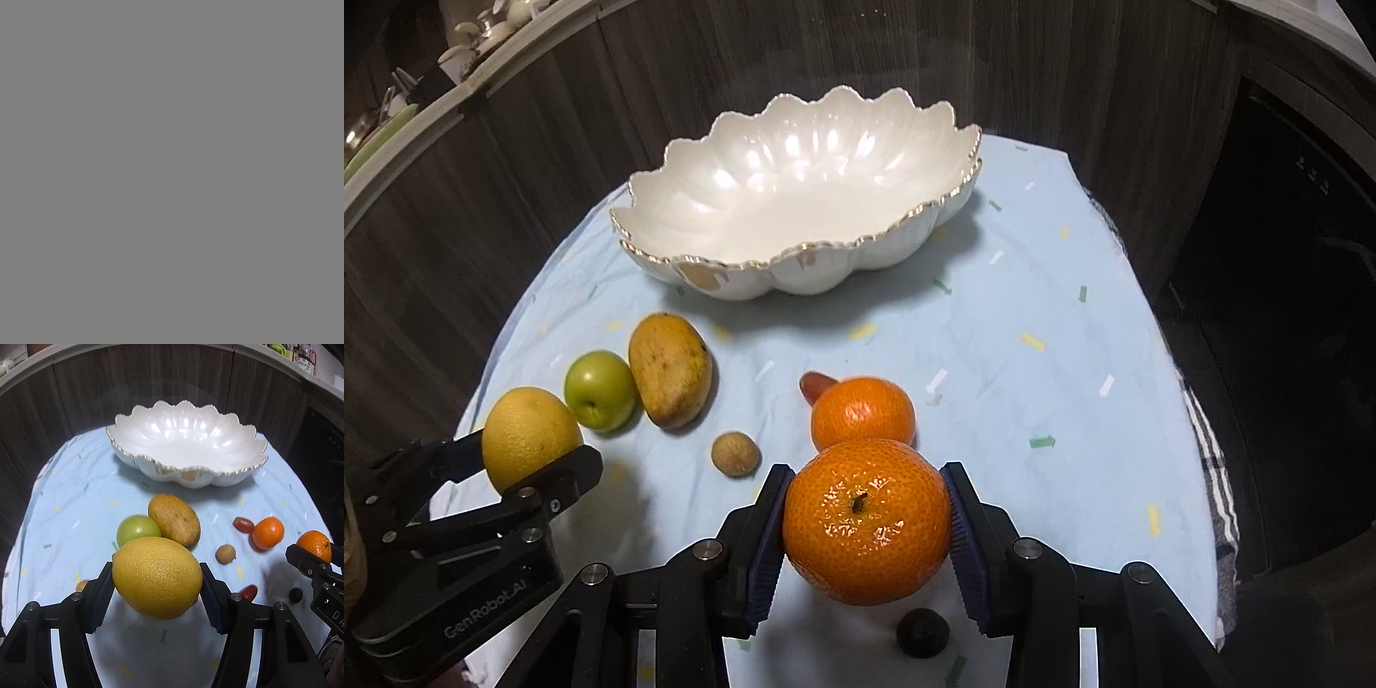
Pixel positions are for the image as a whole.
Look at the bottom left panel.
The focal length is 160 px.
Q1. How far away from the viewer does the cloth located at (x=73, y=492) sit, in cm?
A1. roughly 22.7 centimeters

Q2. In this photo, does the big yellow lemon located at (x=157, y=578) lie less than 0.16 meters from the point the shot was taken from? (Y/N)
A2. Y

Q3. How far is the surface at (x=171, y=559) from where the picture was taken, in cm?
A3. roughly 9.1 centimeters

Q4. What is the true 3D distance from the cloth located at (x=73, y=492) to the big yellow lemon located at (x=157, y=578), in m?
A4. roughly 0.221 meters

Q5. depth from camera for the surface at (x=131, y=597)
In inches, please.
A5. roughly 3.3 inches

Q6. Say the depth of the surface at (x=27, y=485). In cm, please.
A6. roughly 59.4 centimeters

